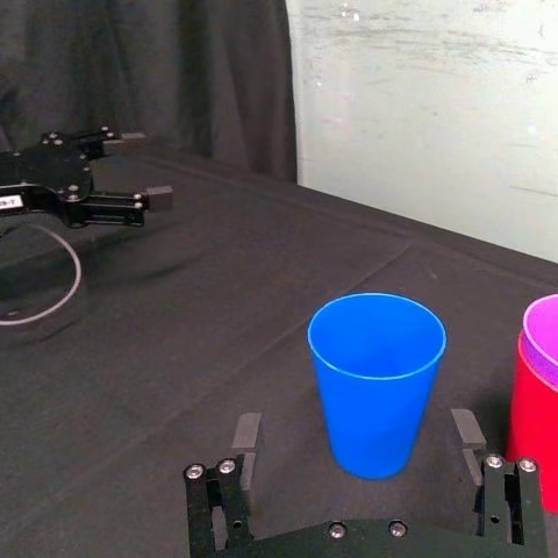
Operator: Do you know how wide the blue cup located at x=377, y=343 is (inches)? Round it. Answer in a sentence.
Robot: The width across the blue cup located at x=377, y=343 works out to 2 in.
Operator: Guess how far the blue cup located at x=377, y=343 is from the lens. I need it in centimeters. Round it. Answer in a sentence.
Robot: The distance from the camera to the blue cup located at x=377, y=343 is 25 cm.
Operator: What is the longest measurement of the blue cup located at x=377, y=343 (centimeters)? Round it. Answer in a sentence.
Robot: The maximum extent of the blue cup located at x=377, y=343 is roughly 9 cm.
